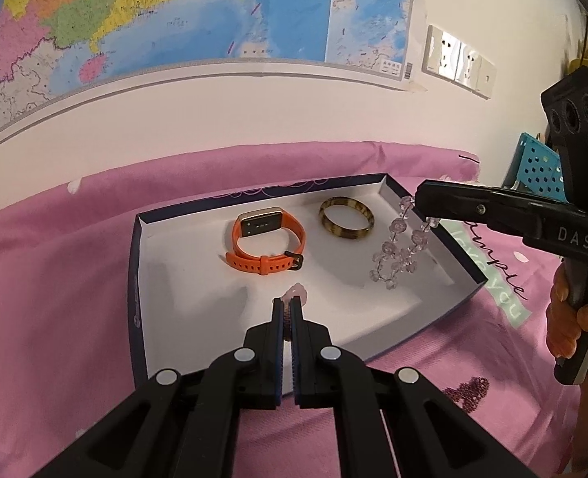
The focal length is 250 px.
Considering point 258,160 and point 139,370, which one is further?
point 258,160

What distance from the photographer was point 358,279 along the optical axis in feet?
0.712

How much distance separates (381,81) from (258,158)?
0.215 metres

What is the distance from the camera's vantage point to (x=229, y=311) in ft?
0.592

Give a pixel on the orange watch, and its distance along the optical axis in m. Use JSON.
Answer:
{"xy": [268, 243], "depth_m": 0.235}

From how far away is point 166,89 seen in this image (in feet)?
0.711

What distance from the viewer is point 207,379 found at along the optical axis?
2.55 inches

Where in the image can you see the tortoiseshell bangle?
[346, 222]

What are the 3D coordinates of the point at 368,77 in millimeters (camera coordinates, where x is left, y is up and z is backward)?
(-106, 226, -288)

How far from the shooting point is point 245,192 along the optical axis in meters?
0.244

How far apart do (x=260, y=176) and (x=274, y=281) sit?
6.25 inches

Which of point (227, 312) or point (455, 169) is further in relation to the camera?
point (455, 169)

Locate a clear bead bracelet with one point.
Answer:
(397, 252)

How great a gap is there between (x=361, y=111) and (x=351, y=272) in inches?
9.63

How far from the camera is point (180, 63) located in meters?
0.202

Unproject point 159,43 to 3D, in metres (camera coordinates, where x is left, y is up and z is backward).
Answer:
(0.139, 0.208, -0.175)

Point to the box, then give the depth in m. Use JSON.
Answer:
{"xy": [141, 287], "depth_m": 0.175}

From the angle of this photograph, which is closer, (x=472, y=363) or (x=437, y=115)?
(x=472, y=363)

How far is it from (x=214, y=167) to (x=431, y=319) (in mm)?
285

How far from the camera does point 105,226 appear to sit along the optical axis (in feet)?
0.696

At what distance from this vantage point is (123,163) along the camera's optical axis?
24.9cm
